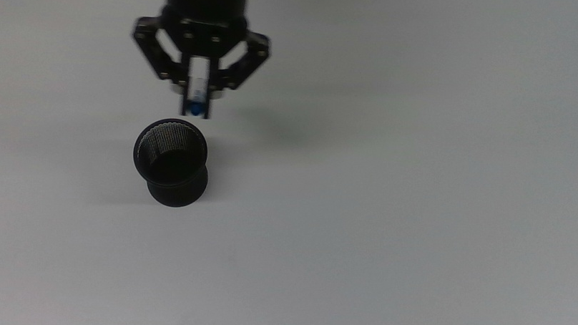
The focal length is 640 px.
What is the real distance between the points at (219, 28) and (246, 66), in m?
0.048
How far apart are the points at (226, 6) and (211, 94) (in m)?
0.116
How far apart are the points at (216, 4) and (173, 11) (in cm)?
5.3
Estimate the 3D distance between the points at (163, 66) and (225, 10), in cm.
9.8
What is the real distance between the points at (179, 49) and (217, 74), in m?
0.046
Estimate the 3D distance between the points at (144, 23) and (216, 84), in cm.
9.0
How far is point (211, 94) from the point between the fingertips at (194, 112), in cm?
3.4
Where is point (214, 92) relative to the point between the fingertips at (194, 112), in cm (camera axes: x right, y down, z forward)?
2.3, -1.9, -2.4
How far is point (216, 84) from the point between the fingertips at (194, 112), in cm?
5.1
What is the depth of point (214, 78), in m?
0.621
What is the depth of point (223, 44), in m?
0.598
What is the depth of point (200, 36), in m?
0.593
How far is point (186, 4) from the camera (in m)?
0.550
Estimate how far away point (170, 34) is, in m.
0.593
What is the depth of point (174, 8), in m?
0.559
